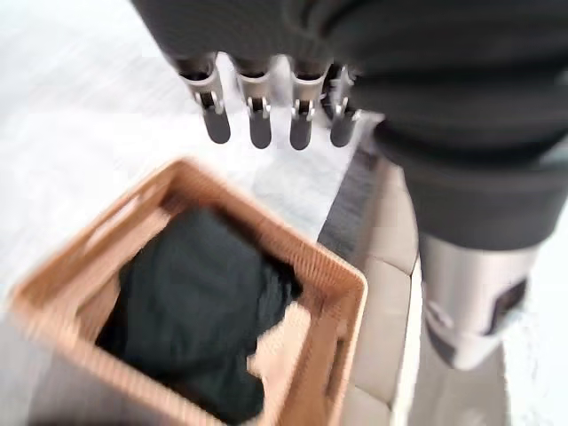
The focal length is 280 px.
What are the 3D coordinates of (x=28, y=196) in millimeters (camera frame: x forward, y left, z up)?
(529, 497, 63)

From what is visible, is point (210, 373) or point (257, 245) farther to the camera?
point (257, 245)

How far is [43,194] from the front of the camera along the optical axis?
54.2cm

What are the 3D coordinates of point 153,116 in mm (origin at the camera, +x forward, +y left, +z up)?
(746, 365, 302)

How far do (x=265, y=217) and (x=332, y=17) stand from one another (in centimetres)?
40.4

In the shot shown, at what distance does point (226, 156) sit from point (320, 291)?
0.49m

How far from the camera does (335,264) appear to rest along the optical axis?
46.7 cm

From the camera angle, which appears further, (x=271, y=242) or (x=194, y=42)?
(x=271, y=242)

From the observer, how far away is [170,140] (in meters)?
0.74

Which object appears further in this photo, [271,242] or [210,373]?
[271,242]

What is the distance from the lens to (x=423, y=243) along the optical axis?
0.11 meters

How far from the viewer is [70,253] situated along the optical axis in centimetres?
35.9

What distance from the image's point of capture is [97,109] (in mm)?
680

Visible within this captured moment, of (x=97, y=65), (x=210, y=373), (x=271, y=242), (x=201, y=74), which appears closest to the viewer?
(x=201, y=74)

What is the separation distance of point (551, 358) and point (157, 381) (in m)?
0.49

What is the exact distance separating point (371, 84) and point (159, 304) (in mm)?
384

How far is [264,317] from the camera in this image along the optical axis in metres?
0.48

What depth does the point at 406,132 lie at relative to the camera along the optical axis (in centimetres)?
6.8

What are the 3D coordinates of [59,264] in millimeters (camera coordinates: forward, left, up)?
(354, 292, -45)

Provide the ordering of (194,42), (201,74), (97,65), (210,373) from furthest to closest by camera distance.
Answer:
1. (97,65)
2. (210,373)
3. (201,74)
4. (194,42)

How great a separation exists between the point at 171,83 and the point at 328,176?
56.5 centimetres

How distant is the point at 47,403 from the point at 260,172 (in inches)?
26.00

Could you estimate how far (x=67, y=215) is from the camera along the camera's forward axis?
0.55 meters
